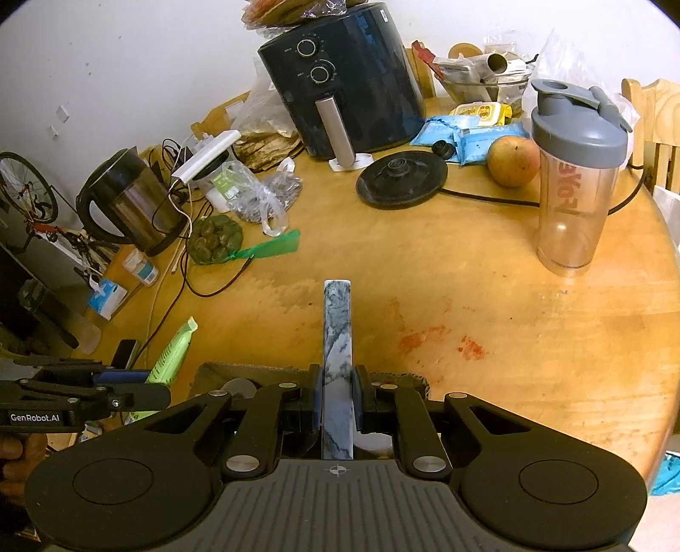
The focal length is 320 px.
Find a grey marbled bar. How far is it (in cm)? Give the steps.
Position in the image: (338, 340)
Edge pixels: (322, 370), (352, 370)
Apparent size = 352 - 322 = 30 px
Actual size ≈ 1.2 cm
Distance = focal length × actual size / apparent size = 320 × 1.2 / 30 = 12.8 cm
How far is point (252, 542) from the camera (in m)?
0.036
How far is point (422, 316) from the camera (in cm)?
33.2
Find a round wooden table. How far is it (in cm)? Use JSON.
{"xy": [489, 297], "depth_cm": 31.1}
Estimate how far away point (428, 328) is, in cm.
32.1
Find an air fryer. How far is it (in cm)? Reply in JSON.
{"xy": [344, 85], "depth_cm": 45.5}
